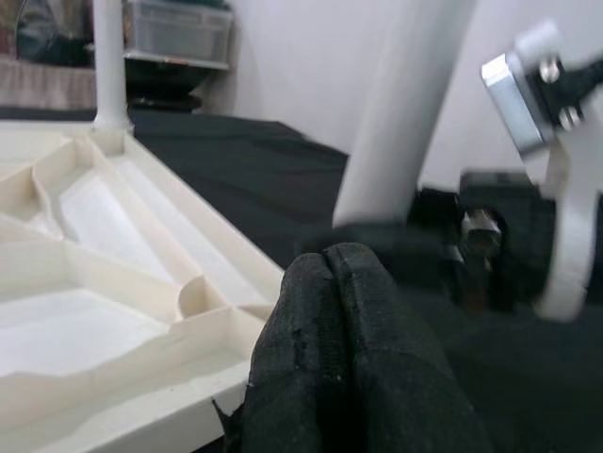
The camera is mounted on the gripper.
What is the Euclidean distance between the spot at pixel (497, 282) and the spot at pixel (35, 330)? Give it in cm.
As the crow flies, the spot at pixel (497, 282) to the spot at pixel (35, 330) is 25.0 centimetres.
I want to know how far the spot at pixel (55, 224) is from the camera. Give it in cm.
The spot at pixel (55, 224) is at a depth of 30.8 centimetres.
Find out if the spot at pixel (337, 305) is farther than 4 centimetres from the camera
Yes.
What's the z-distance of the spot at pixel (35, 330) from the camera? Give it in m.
From the lens, the spot at pixel (35, 330) is about 0.222 metres away.
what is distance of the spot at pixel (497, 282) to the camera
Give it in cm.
In camera coordinates, the spot at pixel (497, 282) has a depth of 15.4 centimetres.
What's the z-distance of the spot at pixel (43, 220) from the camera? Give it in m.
In camera coordinates, the spot at pixel (43, 220) has a depth of 0.316 metres.
